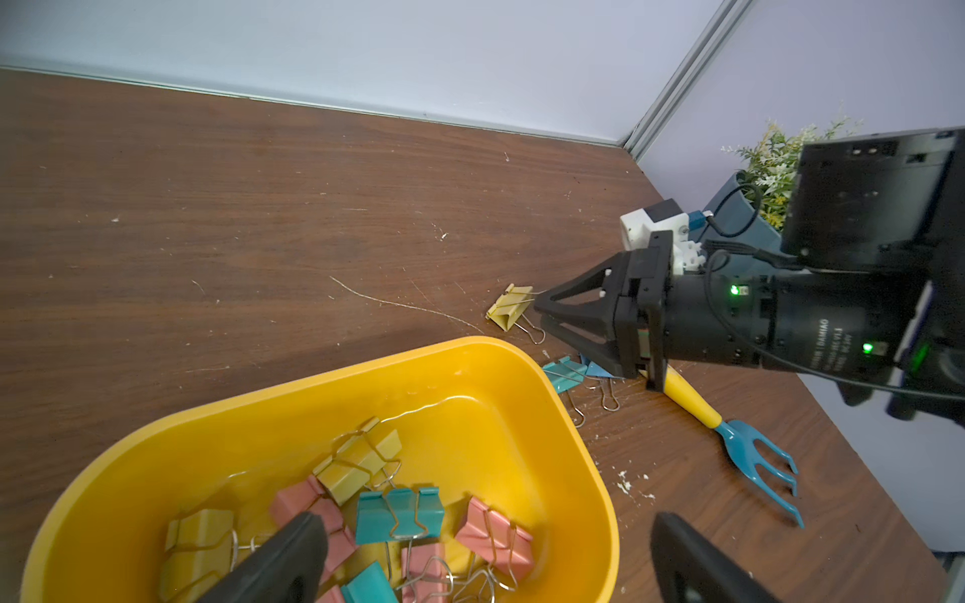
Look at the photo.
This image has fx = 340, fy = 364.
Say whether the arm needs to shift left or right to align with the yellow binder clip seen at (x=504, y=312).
Going by the photo, right.
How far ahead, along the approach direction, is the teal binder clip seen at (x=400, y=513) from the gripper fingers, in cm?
Estimated 7.2 cm.
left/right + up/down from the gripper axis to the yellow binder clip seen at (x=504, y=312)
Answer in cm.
The alignment correction needed for the yellow binder clip seen at (x=504, y=312) in gripper coordinates is 2.1 cm to the right and 5.2 cm down.
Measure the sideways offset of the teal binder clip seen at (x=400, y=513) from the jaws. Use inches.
Roughly 2.0 in to the left for the teal binder clip seen at (x=400, y=513).
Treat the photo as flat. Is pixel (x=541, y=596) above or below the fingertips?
In the photo, pixel (x=541, y=596) is below the fingertips.
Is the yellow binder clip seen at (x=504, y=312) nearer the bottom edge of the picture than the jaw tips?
No.
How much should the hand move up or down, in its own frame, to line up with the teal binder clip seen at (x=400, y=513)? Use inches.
The up/down move of the end effector in its own frame that lines it up with the teal binder clip seen at (x=400, y=513) is 3.9 in down.
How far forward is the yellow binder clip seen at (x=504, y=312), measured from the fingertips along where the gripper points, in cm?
Still 23.7 cm.
